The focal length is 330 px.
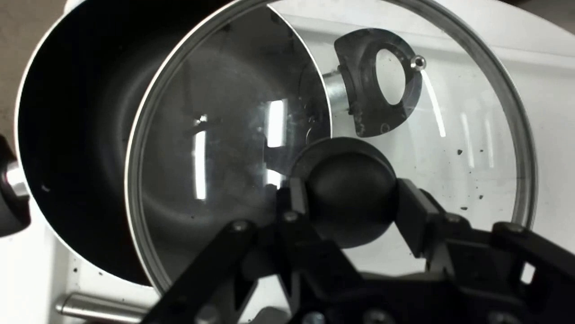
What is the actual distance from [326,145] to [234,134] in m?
0.07

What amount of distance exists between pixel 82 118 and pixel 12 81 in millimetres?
1063

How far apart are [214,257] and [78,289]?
39.7cm

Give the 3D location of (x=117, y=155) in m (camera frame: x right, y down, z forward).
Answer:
(-0.185, -0.008, 0.358)

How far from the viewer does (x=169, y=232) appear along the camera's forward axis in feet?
0.73

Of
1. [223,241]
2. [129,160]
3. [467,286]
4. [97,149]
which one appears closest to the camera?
[467,286]

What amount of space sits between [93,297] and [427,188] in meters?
0.42

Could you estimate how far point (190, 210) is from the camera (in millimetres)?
225

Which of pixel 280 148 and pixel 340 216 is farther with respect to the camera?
pixel 280 148

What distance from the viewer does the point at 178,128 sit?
0.719ft

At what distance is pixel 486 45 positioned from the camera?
0.21 metres

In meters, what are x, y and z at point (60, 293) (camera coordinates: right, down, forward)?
(-0.273, 0.156, 0.396)

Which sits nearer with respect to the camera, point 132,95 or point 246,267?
point 246,267

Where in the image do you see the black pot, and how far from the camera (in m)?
(89, 135), 0.339 m

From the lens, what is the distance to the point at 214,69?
218mm

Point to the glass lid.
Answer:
(234,149)

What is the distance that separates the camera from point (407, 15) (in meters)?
0.36

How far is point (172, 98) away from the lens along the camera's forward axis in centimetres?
21.7

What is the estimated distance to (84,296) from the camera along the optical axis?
15.74 inches
